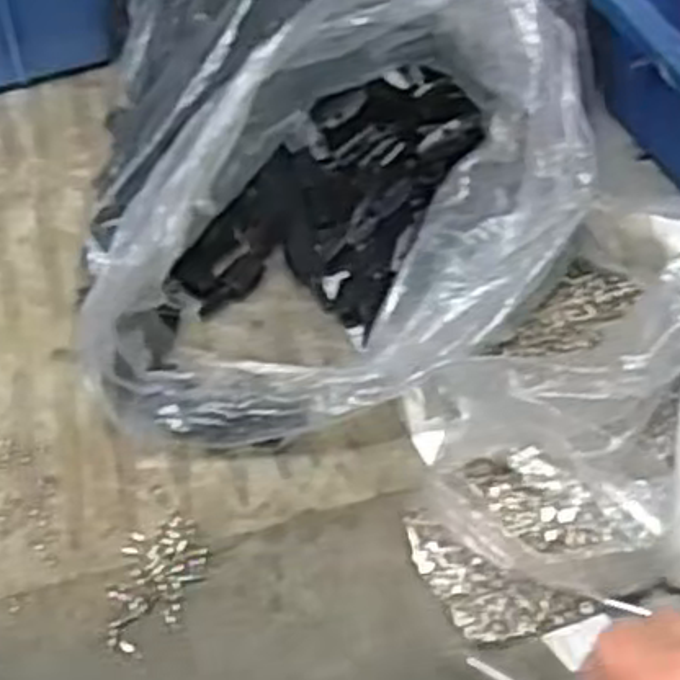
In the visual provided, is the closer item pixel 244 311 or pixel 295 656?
pixel 295 656

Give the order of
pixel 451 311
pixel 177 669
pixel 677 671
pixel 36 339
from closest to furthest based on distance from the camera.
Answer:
pixel 677 671
pixel 177 669
pixel 451 311
pixel 36 339

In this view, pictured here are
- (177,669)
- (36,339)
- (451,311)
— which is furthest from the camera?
(36,339)

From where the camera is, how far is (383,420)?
0.441 meters

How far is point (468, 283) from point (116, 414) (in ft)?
0.474

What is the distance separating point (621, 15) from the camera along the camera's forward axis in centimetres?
50.0

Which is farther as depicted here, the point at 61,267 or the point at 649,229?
the point at 61,267

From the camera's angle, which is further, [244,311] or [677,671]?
[244,311]

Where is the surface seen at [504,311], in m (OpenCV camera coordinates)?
(0.060, -0.010, 0.413)

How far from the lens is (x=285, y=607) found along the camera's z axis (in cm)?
38.9

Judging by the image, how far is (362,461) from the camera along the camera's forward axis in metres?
0.429

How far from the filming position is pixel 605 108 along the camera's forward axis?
56.8 centimetres

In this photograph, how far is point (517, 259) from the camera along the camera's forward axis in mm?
427

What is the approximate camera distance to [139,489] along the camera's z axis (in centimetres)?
42.5

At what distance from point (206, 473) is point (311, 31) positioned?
167mm

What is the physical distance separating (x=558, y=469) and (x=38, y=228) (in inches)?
10.41

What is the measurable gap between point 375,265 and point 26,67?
217 millimetres

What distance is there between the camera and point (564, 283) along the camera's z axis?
1.616 ft

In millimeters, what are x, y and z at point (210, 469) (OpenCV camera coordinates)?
(-50, 50, 430)

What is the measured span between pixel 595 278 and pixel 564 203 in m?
0.090

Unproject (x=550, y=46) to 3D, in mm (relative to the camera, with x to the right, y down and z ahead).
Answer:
(78, -109, 421)

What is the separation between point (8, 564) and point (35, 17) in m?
0.280

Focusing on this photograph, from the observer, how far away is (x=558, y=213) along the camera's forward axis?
414 mm
